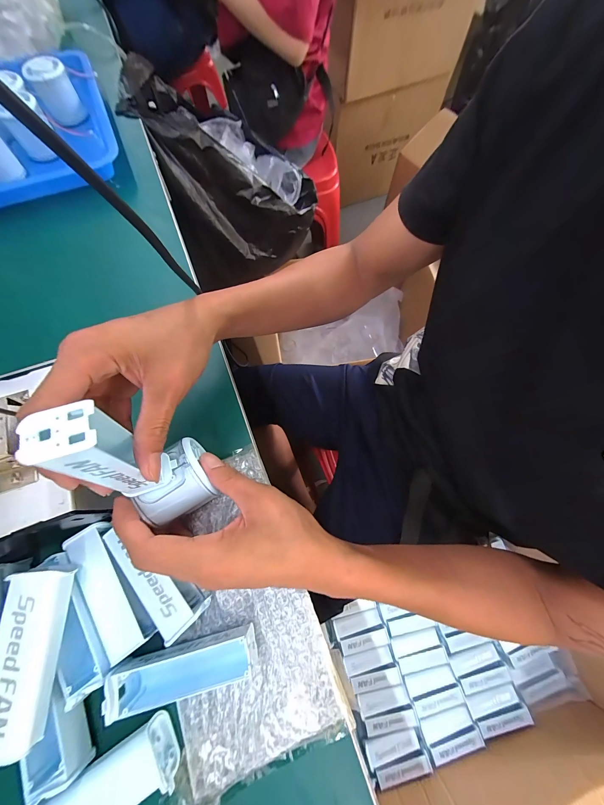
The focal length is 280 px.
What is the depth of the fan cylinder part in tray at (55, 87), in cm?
43.1
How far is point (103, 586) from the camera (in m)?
0.22
